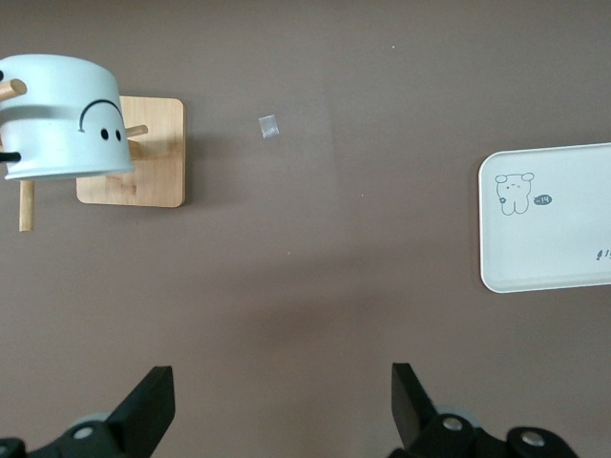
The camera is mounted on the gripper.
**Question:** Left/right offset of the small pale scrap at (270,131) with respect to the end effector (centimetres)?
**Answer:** Probably 4.7 cm to the left.

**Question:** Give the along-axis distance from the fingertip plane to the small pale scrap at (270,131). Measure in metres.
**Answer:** Estimated 0.407 m.

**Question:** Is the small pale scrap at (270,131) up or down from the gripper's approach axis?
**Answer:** You'd move up.

